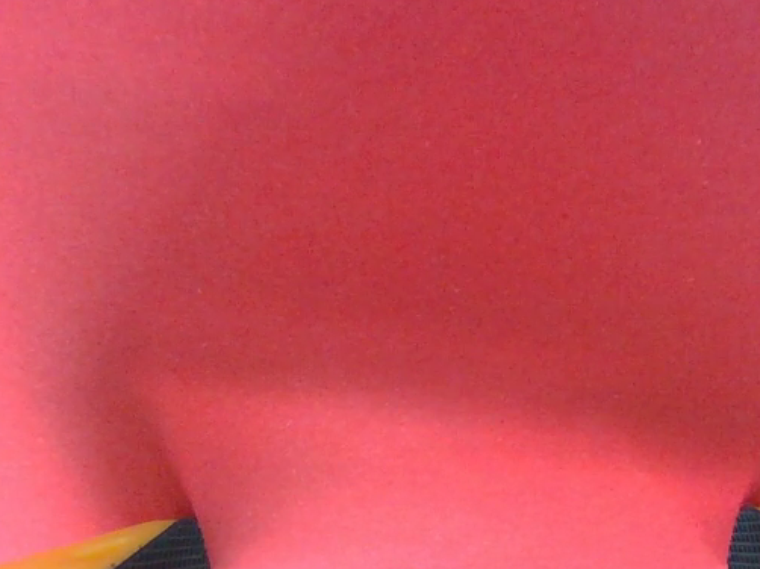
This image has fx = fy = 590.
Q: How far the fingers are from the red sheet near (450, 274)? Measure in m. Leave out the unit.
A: 0.04
